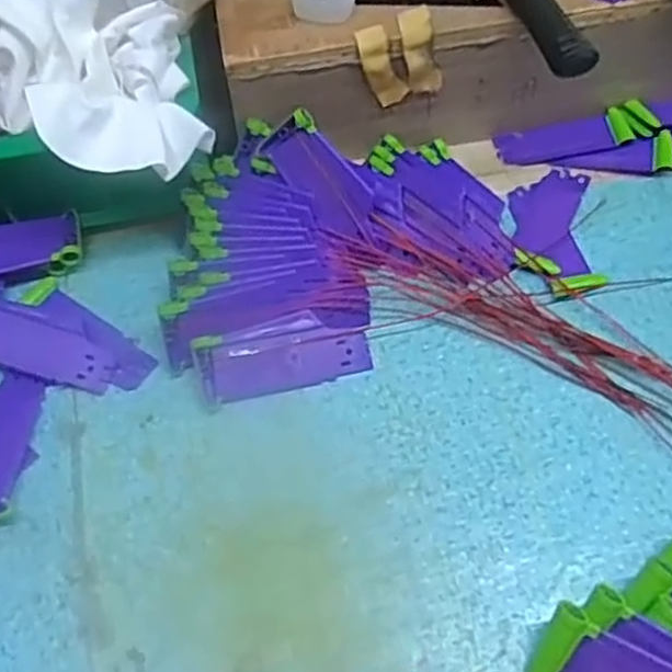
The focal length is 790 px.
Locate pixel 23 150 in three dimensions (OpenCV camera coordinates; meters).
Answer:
(-0.169, -0.100, 0.406)

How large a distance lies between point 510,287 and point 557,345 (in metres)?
0.04

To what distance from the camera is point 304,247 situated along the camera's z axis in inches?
16.69

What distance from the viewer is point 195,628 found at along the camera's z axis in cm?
35.3

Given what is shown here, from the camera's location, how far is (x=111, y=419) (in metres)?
0.40

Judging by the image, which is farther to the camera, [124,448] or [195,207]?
[195,207]

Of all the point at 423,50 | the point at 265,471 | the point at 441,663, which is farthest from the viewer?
the point at 423,50

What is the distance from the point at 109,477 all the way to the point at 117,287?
11.4cm

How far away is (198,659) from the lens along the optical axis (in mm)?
346

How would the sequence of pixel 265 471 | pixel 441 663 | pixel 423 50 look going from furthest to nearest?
pixel 423 50, pixel 265 471, pixel 441 663

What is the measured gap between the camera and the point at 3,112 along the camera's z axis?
39.9 centimetres

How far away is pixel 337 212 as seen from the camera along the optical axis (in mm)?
435

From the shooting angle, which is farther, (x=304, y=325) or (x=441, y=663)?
(x=304, y=325)

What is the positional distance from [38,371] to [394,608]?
21.2 centimetres

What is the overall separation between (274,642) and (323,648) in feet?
0.07

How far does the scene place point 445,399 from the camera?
16.04 inches

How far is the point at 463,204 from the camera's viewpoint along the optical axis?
0.45 meters

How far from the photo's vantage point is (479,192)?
18.13 inches

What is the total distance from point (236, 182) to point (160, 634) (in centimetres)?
23.5

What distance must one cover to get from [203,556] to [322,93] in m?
0.26

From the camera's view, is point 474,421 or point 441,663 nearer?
point 441,663

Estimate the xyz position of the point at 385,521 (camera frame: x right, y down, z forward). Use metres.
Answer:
(0.022, 0.084, 0.376)

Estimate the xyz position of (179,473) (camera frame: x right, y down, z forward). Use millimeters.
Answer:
(-77, 66, 390)
